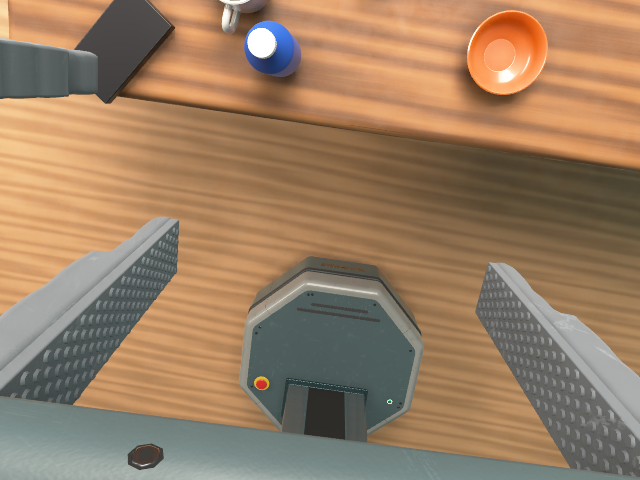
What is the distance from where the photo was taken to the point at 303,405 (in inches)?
55.78

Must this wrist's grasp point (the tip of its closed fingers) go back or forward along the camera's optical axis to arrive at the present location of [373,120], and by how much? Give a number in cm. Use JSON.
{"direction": "forward", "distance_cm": 61.4}

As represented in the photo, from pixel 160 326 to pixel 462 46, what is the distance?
142.1cm

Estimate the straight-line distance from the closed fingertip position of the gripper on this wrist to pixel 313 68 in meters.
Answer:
0.66

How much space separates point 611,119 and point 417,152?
30.66 inches

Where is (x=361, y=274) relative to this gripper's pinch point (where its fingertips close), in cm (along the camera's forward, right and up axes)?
(133.1, 12.5, -9.7)

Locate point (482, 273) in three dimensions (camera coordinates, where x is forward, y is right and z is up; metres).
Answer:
(1.674, 0.553, -0.114)

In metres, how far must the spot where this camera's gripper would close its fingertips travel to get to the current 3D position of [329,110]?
0.65

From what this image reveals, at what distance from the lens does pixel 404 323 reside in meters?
1.46

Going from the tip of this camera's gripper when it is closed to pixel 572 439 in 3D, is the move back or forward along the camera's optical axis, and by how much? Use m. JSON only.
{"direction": "back", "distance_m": 0.079}

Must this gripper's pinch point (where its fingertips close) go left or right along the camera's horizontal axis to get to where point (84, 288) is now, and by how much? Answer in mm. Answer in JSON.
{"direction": "left", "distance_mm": 68}

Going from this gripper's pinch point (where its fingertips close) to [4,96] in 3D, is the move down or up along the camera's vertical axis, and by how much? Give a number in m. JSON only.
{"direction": "up", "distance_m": 0.074}

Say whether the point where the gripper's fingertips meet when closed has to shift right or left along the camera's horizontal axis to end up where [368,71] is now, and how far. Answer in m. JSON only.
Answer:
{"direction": "right", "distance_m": 0.074}

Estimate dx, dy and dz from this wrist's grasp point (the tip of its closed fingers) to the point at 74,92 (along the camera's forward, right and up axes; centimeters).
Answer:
(7.4, -14.6, 9.6)

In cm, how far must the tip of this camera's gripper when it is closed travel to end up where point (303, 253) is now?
147.0

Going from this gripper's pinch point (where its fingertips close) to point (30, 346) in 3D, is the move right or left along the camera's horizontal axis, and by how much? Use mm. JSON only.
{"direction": "left", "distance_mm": 67}

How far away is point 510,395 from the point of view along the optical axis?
5.928ft

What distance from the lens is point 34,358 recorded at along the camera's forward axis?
0.10 metres

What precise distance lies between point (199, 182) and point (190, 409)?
0.88m

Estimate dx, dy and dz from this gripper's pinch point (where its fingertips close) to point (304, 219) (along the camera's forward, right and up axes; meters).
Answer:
(1.433, -0.056, 0.080)
